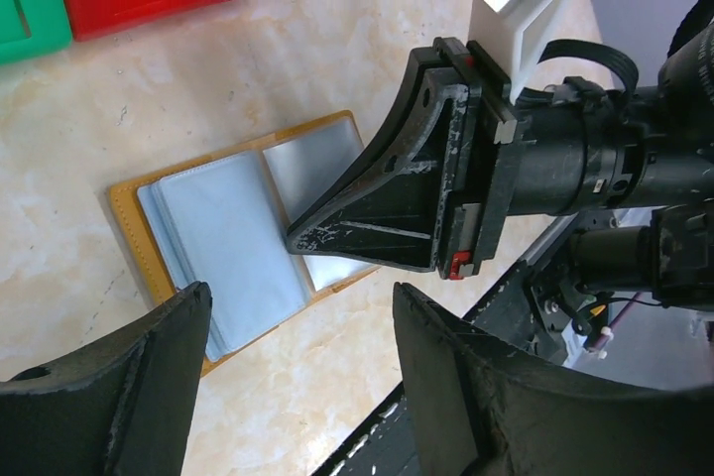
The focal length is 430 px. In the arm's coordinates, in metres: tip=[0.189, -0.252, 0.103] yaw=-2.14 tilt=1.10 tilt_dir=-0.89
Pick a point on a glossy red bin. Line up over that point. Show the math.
Glossy red bin: pixel (90, 27)
Spot straight below the gripper: (208, 294)
Error right in the picture ≈ -0.068 m
Error up in the picture ≈ 0.107 m
Picture right, in the arm's axes = (cos(yaw), sin(yaw)) = (cos(-2.14), sin(-2.14)) = (-0.539, -0.842)
Picture up, in the arm's axes = (-sin(yaw), cos(yaw)) = (0.842, -0.539)
Move = error right · picture right + error up · picture up = -0.068 · (-0.539, -0.842) + 0.107 · (0.842, -0.539) = (0.127, 0.000) m
Target = tip + move = (0.189, -0.252) + (0.127, 0.000) = (0.316, -0.252) m
Length of the move = √(0.127² + 0.000²) = 0.127 m
Already lined up (within 0.02 m)? 0.127 ≥ 0.02, so no
